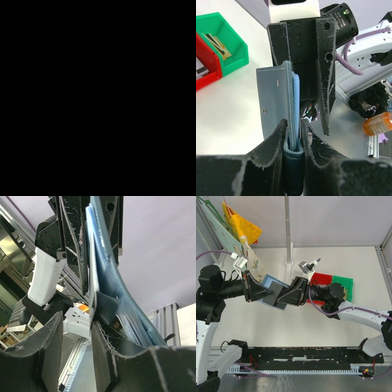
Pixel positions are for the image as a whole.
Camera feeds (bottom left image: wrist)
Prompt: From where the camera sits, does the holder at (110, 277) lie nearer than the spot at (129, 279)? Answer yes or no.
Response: Yes

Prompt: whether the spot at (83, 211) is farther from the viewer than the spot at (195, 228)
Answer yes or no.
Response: No

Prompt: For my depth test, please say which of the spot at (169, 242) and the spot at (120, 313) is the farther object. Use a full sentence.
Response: Of the two, the spot at (169, 242) and the spot at (120, 313), the farther is the spot at (169, 242).

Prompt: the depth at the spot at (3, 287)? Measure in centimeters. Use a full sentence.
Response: The distance between the camera and the spot at (3, 287) comes out to 472.7 cm.

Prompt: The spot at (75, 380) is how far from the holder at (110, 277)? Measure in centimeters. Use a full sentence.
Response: The real-world distance between the holder at (110, 277) and the spot at (75, 380) is approximately 75.9 cm.

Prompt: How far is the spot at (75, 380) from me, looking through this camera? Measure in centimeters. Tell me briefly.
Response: The depth of the spot at (75, 380) is 75.2 cm.

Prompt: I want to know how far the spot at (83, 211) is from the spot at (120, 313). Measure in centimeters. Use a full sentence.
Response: Taking depth into account, the spot at (83, 211) and the spot at (120, 313) are 10.4 cm apart.

